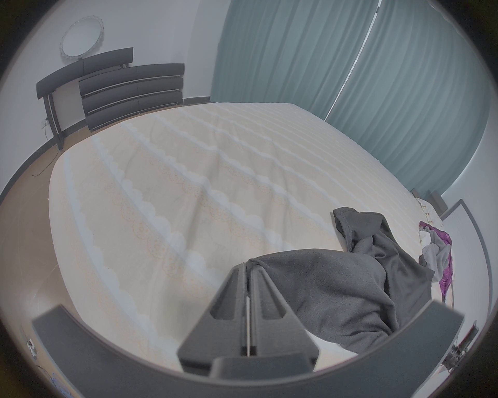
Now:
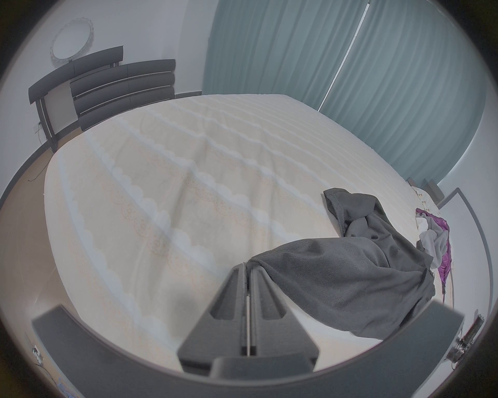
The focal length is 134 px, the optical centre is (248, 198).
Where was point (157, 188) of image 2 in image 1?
[169, 206]
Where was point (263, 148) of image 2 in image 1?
[274, 163]
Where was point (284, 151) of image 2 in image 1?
[295, 166]
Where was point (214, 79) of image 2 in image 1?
[222, 86]
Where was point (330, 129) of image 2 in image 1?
[337, 141]
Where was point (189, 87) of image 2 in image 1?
[198, 92]
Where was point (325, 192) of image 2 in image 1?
[334, 211]
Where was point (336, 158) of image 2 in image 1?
[344, 173]
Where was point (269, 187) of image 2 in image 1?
[281, 207]
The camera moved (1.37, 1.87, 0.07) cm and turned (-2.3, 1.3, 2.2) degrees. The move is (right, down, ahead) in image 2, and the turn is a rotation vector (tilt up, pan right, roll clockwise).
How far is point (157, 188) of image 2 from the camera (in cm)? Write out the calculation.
Match in image 1: (169, 206)
Lens distortion: too large to triangulate
Estimated depth ≈ 14.1 cm
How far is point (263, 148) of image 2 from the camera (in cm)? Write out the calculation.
Match in image 1: (274, 163)
Lens distortion: small
Without the rotation = (274, 163) rotated by (2.3, -1.3, -2.2) degrees = (270, 156)
Parallax in y = 156 - 148 = 8 px, too small to triangulate
Estimated depth ≈ 25.6 cm
